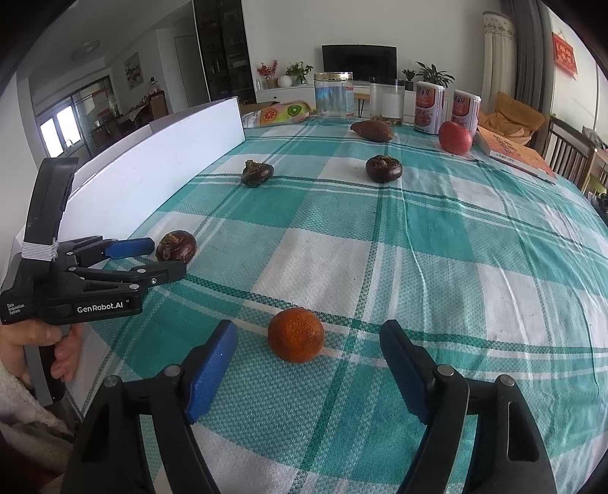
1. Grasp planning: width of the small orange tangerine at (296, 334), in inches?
about 1.2 in
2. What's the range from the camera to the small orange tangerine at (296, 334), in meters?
about 0.118 m
